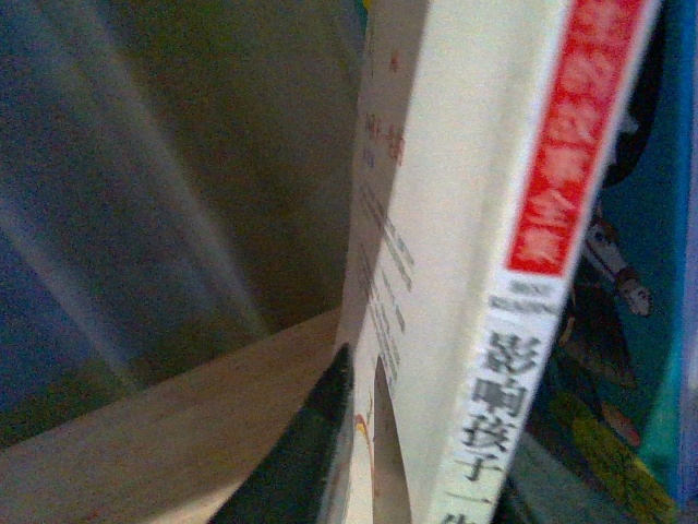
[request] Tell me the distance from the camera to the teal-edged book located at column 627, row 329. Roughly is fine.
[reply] About 4 inches.
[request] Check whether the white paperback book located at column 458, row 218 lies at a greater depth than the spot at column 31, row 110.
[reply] nope
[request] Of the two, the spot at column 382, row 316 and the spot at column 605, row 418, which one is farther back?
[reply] Probably the spot at column 605, row 418.
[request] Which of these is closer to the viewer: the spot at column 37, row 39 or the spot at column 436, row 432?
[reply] the spot at column 436, row 432
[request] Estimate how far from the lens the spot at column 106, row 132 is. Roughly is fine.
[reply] 14 inches from the camera.
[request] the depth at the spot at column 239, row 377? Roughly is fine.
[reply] About 12 inches.
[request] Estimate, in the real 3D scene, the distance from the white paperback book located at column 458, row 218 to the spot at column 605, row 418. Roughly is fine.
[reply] Roughly 4 inches in a straight line.
